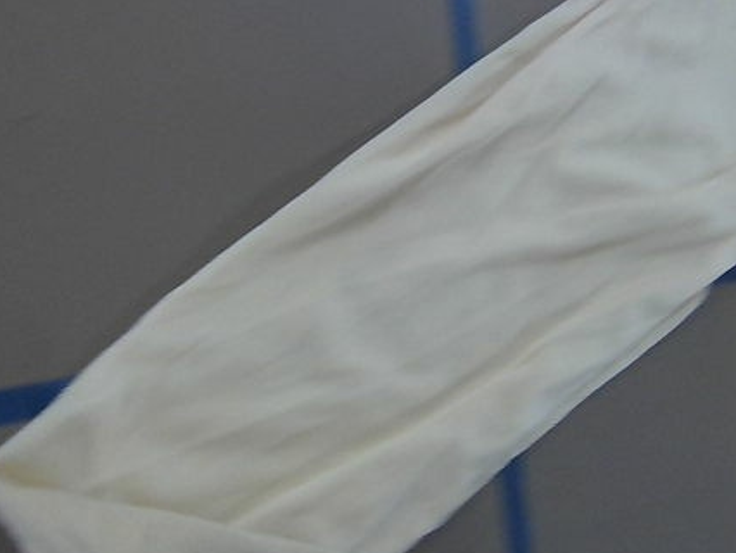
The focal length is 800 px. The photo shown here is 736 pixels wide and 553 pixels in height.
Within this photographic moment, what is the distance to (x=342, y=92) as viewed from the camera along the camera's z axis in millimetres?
243

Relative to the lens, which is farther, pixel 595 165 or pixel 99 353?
pixel 595 165

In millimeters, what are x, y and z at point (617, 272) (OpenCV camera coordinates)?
(84, -1, 266)

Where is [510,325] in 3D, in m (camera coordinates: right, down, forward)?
(0.045, 0.016, 0.253)

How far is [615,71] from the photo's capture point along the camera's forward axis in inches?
10.50

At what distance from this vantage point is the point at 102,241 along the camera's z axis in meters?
0.22

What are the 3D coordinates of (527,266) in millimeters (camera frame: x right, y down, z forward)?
(51, -3, 256)

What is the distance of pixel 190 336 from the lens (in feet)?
0.74

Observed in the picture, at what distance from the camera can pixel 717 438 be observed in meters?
0.28

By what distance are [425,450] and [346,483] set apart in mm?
26

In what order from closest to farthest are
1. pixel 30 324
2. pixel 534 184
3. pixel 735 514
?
pixel 30 324 < pixel 534 184 < pixel 735 514

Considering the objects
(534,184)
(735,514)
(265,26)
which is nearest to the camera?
(265,26)

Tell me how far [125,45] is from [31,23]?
0.02 m

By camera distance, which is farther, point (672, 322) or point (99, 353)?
point (672, 322)

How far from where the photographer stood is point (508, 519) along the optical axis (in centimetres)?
25.3

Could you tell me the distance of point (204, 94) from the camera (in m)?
0.23

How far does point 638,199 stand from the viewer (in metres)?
0.27

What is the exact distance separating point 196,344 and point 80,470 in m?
0.04

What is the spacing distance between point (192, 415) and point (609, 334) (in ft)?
0.44

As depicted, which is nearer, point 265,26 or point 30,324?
point 30,324

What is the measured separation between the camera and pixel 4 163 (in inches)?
8.54

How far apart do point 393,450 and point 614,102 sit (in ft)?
0.45

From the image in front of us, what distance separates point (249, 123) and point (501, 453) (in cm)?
12.6
